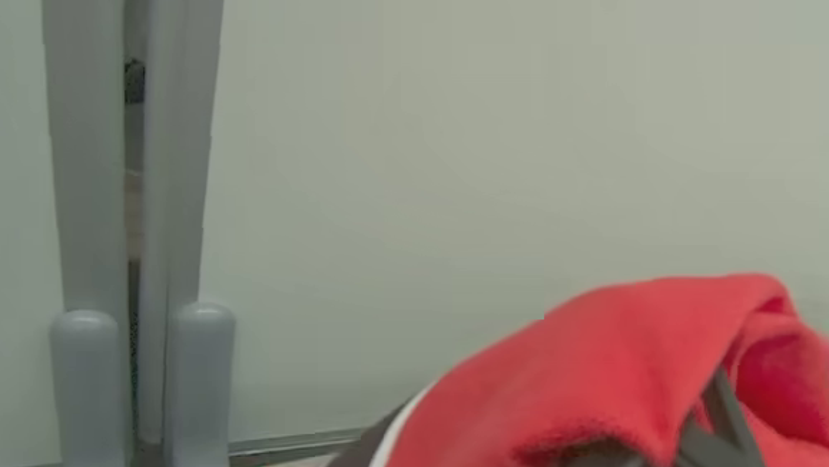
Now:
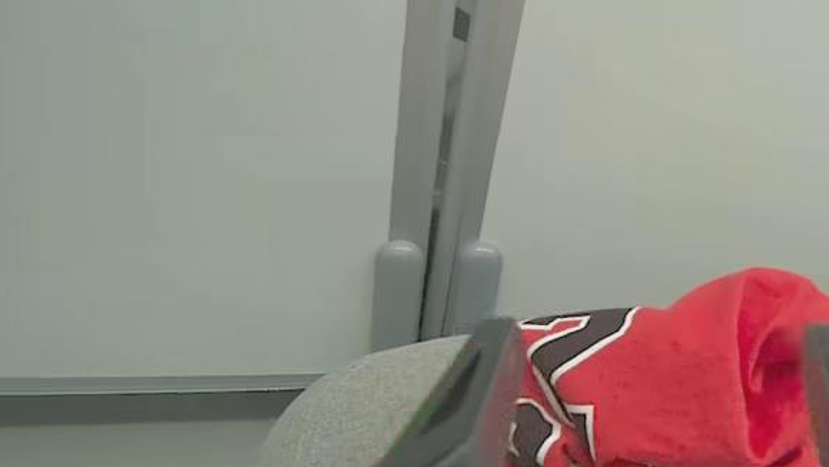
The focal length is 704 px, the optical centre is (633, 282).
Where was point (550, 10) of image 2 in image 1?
[261, 25]
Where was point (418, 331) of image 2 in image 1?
[131, 413]
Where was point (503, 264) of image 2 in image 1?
[235, 327]
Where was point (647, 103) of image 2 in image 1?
[408, 135]
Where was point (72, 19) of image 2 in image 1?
out of view
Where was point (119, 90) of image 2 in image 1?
out of view
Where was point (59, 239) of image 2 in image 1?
out of view
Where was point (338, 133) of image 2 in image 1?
out of view
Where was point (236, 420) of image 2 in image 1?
out of view
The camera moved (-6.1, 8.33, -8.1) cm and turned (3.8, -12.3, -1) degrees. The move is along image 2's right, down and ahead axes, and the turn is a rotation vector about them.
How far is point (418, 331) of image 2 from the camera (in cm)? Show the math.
In image 1: (131, 413)
Lens distortion: too large to triangulate
Estimated depth ≈ 68.4 cm
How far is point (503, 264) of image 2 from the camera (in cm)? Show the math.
In image 1: (235, 327)
Lens distortion: small
Without the rotation = (235, 327) rotated by (-3.8, 12.3, 1) degrees = (413, 363)
Disparity in y = 363 - 264 = 99 px
Pixels from centre = 363 - 282 = 81 px
Depth = (focal length * move down - pixels from centre * move ahead) / disparity = (704 * 8.33 - 81 * (-8.1)) / 99 = (5864.32 - (-656.1)) / 99 = 6520.42 / 99 = 65.9 cm
